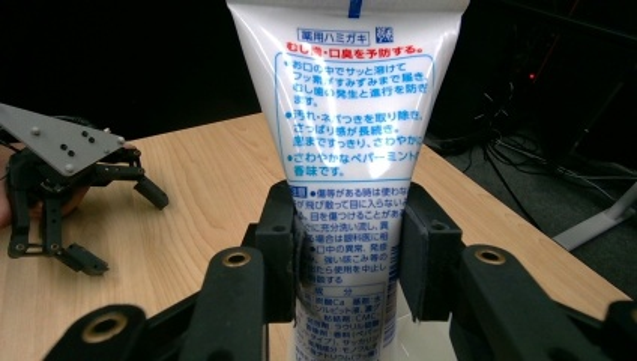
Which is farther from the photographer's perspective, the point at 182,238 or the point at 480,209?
the point at 480,209

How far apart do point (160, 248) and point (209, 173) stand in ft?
0.417

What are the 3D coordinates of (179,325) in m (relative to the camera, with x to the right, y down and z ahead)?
(-0.027, 0.029, 0.064)

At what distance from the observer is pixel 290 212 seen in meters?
0.081

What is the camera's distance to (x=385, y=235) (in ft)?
0.274

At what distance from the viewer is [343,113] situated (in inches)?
3.04

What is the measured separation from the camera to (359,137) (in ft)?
0.257

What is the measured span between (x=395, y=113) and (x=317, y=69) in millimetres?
21

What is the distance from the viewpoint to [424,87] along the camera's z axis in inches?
3.06

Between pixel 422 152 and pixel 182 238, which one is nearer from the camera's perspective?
pixel 182 238

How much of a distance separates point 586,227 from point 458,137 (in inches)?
26.33

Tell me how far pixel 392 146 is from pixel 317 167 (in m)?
0.019

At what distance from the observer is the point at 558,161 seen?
168.9 centimetres

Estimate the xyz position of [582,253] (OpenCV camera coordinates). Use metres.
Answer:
(1.047, 0.290, 1.284)

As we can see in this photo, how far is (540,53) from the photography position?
5.373 feet

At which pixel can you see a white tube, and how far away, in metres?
(353, 151), 0.079 metres

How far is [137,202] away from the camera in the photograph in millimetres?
390
